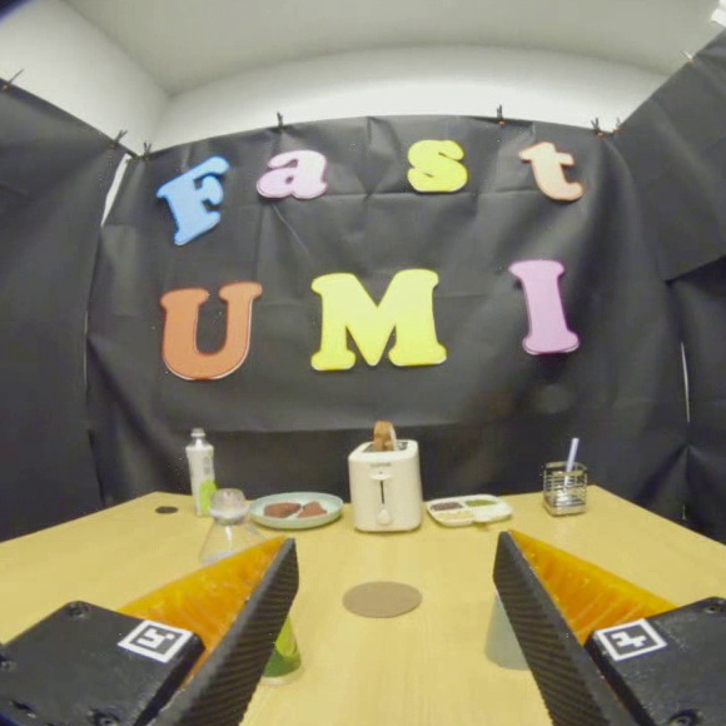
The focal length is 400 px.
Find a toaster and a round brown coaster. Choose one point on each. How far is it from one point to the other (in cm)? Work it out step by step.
Toaster: pixel (386, 480), depth ≈ 69.6 cm
Round brown coaster: pixel (381, 598), depth ≈ 43.1 cm
Offset in the image plane ≈ 10.9 cm
Depth offset = 69.6 − 43.1 = 26.5 cm
Distance = √(offset in the image plane² + depth offset²) = √(10.9² + 26.5²) = 28.7 cm
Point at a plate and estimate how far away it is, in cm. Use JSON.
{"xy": [303, 498], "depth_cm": 88.6}
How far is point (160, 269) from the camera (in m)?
1.06
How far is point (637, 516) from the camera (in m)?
0.60
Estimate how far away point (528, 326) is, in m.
1.00
